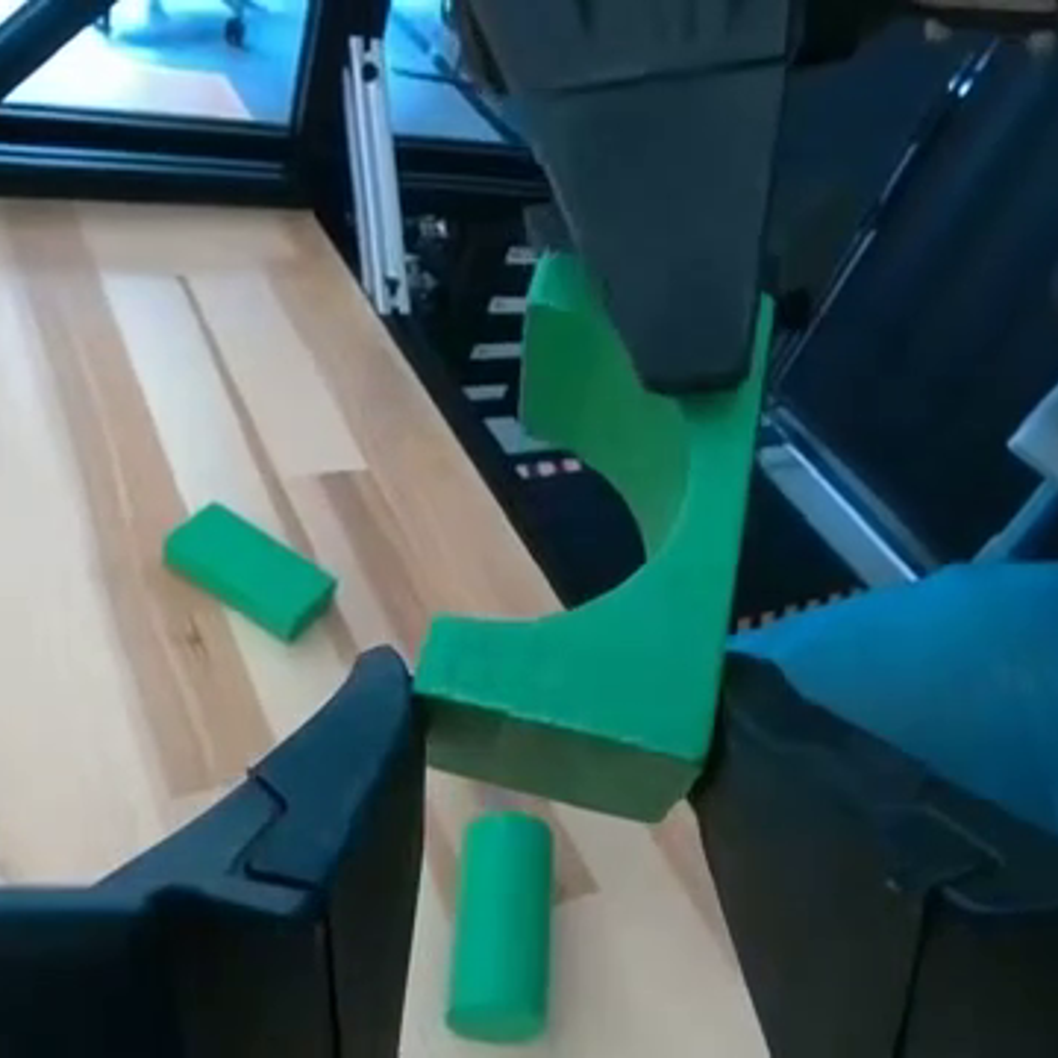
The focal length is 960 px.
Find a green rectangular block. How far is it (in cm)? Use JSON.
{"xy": [242, 568], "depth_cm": 35.6}
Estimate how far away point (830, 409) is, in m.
2.134
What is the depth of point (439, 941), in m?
0.293
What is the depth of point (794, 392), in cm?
221.2
